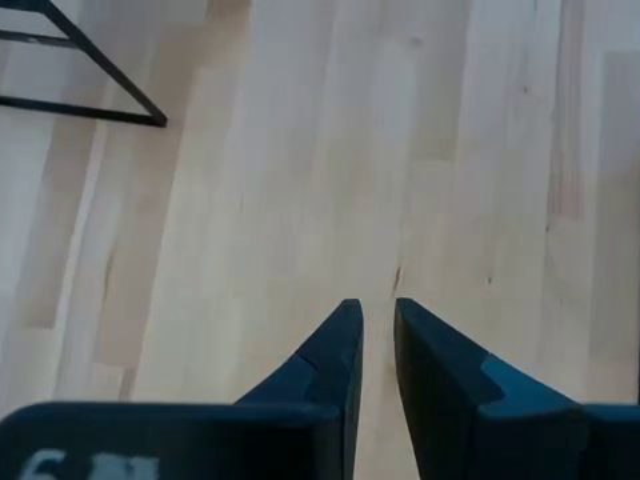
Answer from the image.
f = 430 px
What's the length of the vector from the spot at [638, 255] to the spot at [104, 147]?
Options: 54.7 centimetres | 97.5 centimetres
54.7 centimetres
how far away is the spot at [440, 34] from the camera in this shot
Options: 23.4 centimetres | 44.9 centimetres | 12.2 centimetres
44.9 centimetres
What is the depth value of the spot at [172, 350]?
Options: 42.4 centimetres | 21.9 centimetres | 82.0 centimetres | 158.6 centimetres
42.4 centimetres
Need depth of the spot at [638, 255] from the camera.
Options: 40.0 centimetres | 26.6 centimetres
40.0 centimetres
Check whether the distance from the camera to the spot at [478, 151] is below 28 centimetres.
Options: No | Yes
No
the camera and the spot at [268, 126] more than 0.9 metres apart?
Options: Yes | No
No
